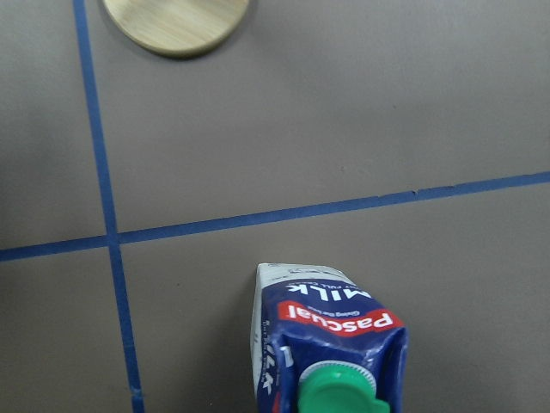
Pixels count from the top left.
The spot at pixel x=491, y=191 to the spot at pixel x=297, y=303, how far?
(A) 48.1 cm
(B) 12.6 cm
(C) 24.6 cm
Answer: C
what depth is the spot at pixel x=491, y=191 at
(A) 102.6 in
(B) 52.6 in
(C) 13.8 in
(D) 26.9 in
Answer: C
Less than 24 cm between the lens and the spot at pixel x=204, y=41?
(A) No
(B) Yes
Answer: A
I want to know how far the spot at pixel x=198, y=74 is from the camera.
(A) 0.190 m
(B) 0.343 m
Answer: B
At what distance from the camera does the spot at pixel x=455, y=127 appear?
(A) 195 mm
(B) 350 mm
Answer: B
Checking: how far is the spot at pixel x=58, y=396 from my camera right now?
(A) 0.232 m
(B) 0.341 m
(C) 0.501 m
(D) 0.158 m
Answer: B
